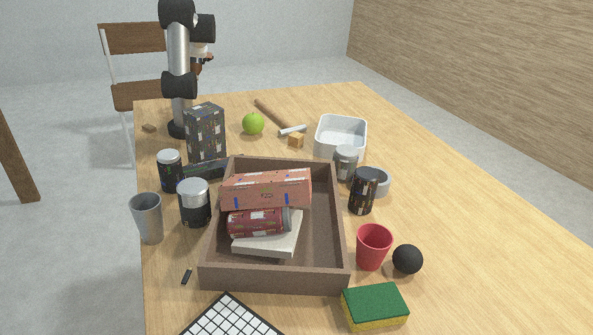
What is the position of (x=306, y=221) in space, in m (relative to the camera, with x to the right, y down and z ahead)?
(0.026, 0.140, 0.897)

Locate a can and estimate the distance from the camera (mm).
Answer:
[363, 190], 882 mm

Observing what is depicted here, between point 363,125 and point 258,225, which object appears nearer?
point 258,225

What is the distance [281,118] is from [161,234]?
662 millimetres

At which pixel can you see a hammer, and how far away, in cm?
(280, 121), 130.4 cm

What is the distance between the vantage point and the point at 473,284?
77.3 cm

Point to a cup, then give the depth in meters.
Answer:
[148, 218], 0.744 meters

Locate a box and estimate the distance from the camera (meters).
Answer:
[204, 132], 0.985 meters

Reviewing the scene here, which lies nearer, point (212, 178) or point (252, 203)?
point (252, 203)

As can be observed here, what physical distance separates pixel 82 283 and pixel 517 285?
68.08 inches

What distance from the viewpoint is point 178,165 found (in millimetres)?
914

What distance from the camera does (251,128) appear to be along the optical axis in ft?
3.96

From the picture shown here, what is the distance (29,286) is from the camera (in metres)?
1.58

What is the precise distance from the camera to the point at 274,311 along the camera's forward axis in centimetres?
68.6

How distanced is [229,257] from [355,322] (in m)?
0.31

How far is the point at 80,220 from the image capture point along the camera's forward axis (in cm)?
194.2

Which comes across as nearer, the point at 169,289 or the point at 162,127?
the point at 169,289

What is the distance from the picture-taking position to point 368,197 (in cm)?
89.4

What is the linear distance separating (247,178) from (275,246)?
7.44 inches

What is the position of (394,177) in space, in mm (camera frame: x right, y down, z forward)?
(306, 32, 1090)

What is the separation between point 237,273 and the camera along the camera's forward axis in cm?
68.2
